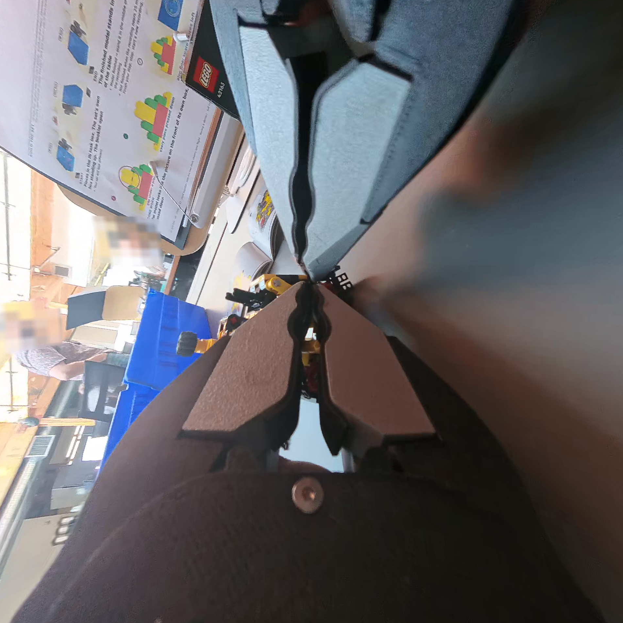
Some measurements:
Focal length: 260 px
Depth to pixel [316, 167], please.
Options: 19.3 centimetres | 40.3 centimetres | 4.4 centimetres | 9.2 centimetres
9.2 centimetres
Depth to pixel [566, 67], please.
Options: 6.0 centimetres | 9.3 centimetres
9.3 centimetres
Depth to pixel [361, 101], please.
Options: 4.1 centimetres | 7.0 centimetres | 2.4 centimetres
7.0 centimetres
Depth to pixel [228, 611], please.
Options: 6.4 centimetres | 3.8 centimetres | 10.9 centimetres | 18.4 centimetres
3.8 centimetres
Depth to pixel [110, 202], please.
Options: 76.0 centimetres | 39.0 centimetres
39.0 centimetres
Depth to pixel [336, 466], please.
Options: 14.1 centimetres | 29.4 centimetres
14.1 centimetres
